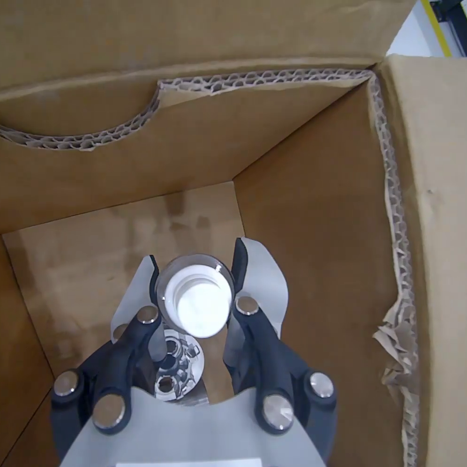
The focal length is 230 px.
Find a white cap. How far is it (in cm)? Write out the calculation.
Location: (197, 294)
Endpoints: (170, 279), (226, 319)
Size in pixels = √((226 - 170)² + (319 - 279)²) = 69 px
True size ≈ 2.7 cm
Distance = focal length · true size / size in pixels = 230 · 2.7 / 69 = 9.0 cm
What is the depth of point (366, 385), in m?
0.128
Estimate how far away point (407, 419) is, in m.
0.105
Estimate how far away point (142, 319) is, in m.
0.085
